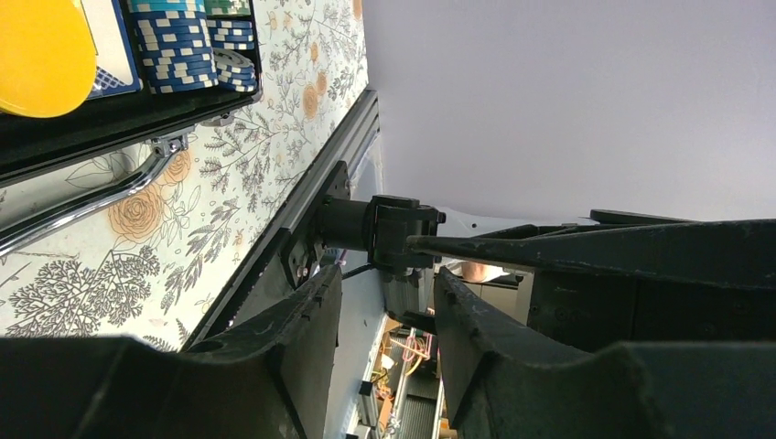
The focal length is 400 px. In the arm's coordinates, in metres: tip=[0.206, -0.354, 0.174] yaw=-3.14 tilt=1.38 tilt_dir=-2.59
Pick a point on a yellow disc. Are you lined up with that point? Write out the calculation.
Yellow disc: at (47, 46)
Where the gripper would land if lowered straight down: (384, 273)
Gap right in the picture: about -0.009 m
Gap up in the picture: about 0.080 m
Picture right, in the arm's axes = (cos(yaw), sin(yaw)) = (cos(-3.14), sin(-3.14)) = (-1.000, -0.002)
Picture up, in the arm's axes = (-sin(yaw), cos(yaw)) = (0.002, -1.000)
Move = gap right * picture right + gap up * picture up = -0.009 * (-1.000, -0.002) + 0.080 * (0.002, -1.000) = (0.009, -0.080) m
Target = tip + move = (0.206, -0.354) + (0.009, -0.080) = (0.215, -0.434) m
Distance to move = sqrt(0.009^2 + (-0.080)^2) = 0.081 m
Lined up (within 0.02 m)? 0.081 >= 0.02, so no
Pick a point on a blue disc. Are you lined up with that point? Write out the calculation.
Blue disc: at (214, 23)
Where the gripper would land if lowered straight down: (384, 273)
Gap right in the picture: about 0.092 m (measured parallel to the ground, though from here the point appears left of the landing spot)
Gap up in the picture: about 0.102 m
Picture right, in the arm's axes = (cos(yaw), sin(yaw)) = (cos(-3.14), sin(-3.14)) = (-1.000, -0.002)
Picture up, in the arm's axes = (-sin(yaw), cos(yaw)) = (0.002, -1.000)
Move = gap right * picture right + gap up * picture up = 0.092 * (-1.000, -0.002) + 0.102 * (0.002, -1.000) = (-0.092, -0.102) m
Target = tip + move = (0.206, -0.354) + (-0.092, -0.102) = (0.114, -0.456) m
Distance to move = sqrt((-0.092)^2 + (-0.102)^2) = 0.137 m
Lined up (within 0.02 m)? 0.137 >= 0.02, so no
